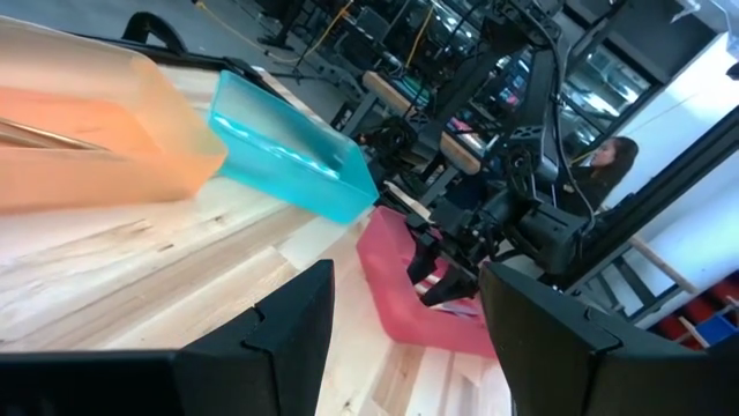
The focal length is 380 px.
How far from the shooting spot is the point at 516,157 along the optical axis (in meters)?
0.48

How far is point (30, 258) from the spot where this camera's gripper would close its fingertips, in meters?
0.28

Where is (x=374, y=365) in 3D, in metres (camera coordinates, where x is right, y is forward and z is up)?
(0.001, 0.382, -0.158)

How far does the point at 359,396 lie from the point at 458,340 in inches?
7.14

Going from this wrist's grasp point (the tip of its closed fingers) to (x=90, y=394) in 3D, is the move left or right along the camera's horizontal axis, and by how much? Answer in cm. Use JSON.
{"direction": "left", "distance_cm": 3.8}

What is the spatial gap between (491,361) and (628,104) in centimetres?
482.9

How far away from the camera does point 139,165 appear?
1.043 feet

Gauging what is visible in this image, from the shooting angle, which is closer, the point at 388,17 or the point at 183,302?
the point at 183,302

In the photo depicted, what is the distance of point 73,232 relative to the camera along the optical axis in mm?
286

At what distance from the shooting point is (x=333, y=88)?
4371 millimetres

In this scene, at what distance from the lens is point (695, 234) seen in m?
3.45

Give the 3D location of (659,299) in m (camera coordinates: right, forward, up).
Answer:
(2.554, 3.295, -0.787)

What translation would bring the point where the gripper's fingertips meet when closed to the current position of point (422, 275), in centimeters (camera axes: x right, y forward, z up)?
(5.4, 38.4, -6.5)

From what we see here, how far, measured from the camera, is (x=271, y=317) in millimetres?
70

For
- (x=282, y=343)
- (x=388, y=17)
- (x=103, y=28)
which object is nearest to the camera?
(x=282, y=343)

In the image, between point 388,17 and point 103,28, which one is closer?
point 103,28

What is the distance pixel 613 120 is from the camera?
14.102ft

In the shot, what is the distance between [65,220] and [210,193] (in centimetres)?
14.9

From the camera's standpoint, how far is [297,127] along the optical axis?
2.132 feet

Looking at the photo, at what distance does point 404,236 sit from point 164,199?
1.070 feet

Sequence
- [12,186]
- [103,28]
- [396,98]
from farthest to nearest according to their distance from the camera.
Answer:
[103,28] > [396,98] > [12,186]

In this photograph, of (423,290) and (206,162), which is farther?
(423,290)

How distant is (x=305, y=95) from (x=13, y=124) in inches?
135.37

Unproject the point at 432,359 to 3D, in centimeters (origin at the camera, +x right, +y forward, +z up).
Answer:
(7.1, 45.1, -17.9)

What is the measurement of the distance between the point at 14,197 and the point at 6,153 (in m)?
0.04

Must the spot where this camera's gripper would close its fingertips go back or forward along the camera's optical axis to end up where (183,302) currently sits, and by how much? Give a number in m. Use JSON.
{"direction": "forward", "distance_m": 0.192}

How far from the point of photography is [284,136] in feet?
2.10
